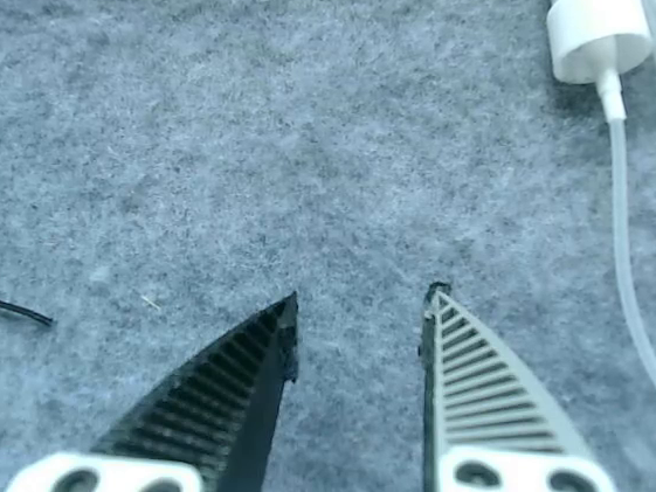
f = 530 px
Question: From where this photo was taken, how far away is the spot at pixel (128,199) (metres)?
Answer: ~0.145 m

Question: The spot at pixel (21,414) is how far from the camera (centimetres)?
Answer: ~13.4 cm

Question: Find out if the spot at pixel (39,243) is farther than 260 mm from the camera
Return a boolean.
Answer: False

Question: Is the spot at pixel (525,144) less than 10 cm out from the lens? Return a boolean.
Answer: False

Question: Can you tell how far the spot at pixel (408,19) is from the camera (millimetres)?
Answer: ~151 mm

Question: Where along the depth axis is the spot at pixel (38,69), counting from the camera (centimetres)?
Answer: ~15.6 cm

